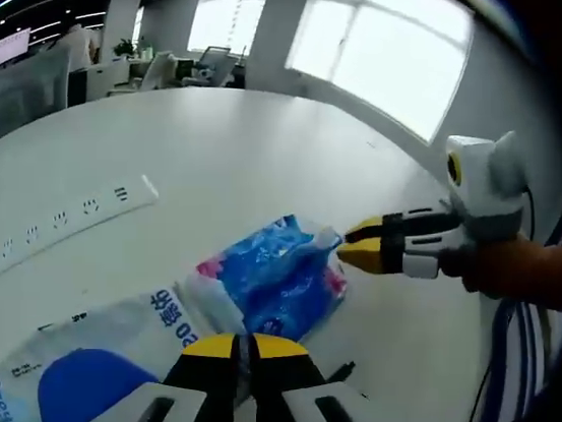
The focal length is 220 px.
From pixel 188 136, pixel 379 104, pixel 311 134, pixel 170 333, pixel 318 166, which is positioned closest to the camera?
pixel 170 333

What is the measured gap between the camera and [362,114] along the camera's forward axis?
6.176 ft

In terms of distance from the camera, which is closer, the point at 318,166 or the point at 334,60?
the point at 318,166

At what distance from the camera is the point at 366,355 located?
15.6 cm

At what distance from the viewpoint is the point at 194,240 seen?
0.19 metres

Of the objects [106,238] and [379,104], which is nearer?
[106,238]

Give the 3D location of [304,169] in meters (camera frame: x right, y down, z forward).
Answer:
(0.040, -0.071, 0.359)

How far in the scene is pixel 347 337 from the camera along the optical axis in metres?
0.17

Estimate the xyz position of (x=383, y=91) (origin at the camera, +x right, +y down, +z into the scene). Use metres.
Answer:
(1.024, -1.173, 1.679)

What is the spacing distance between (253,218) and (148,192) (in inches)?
5.10

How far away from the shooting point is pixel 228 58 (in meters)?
1.90

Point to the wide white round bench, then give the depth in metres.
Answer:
(244, 147), 0.355 metres

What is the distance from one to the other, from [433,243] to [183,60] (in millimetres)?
2736

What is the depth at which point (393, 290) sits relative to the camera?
225mm

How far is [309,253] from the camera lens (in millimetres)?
170

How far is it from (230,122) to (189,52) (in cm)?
393.6

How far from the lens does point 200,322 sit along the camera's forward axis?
0.411 feet

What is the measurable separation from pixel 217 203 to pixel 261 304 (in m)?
0.14
